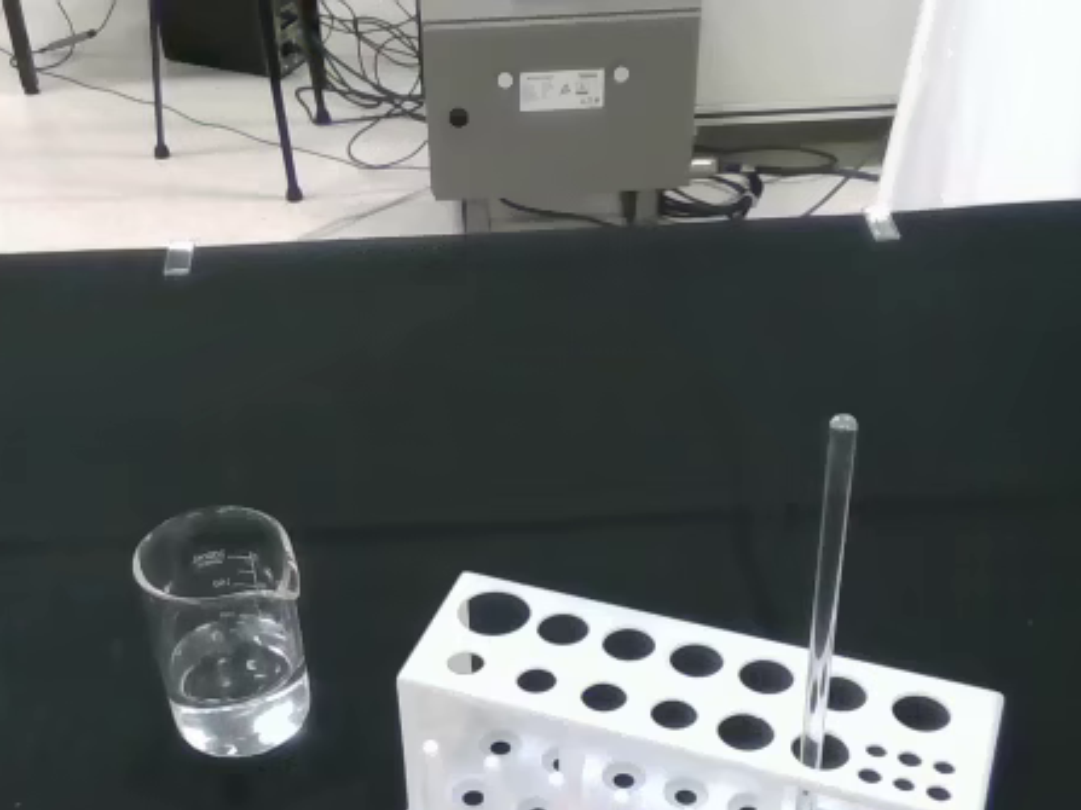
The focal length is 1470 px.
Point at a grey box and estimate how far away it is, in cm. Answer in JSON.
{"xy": [564, 100], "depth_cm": 248.5}
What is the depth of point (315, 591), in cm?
76.9
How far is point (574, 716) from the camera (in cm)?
57.2
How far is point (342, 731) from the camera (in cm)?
69.1
